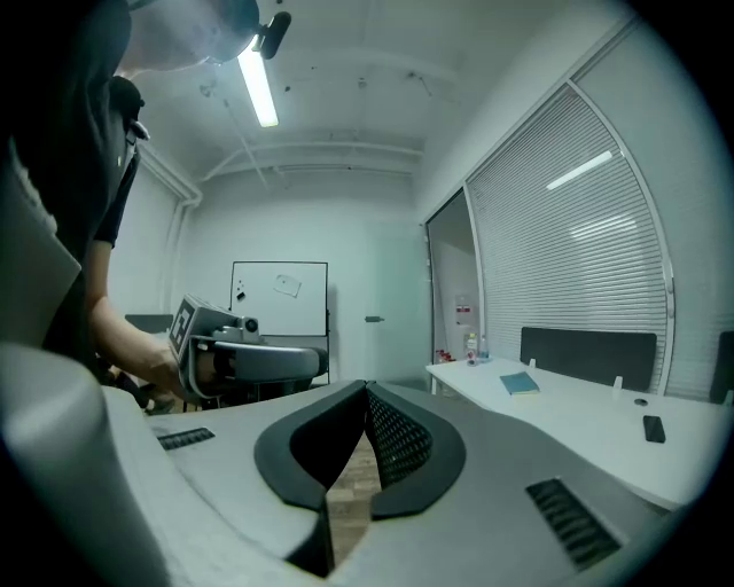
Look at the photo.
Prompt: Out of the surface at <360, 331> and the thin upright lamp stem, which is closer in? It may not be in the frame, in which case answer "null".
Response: null

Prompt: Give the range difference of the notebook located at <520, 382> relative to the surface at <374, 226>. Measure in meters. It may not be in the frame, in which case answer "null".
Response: approx. -1.67 m

